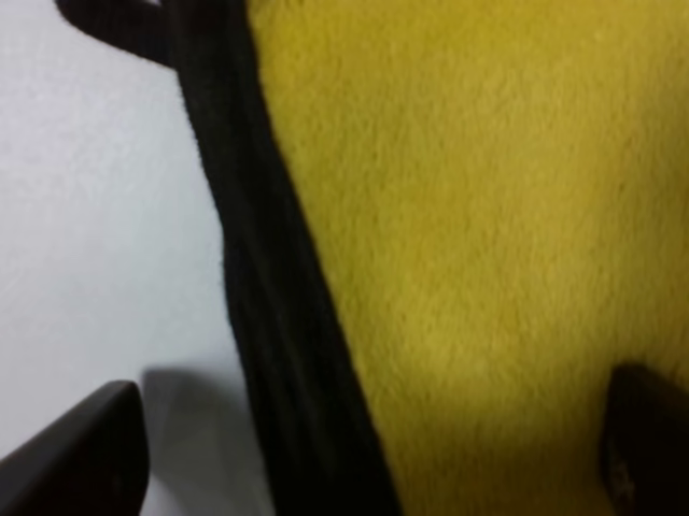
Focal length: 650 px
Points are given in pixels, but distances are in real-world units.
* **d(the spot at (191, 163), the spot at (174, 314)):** 2.9 cm
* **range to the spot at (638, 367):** 12.4 cm
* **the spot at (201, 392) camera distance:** 13.1 cm
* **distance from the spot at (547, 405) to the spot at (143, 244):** 8.2 cm
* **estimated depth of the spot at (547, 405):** 12.3 cm
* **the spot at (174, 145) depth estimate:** 12.3 cm
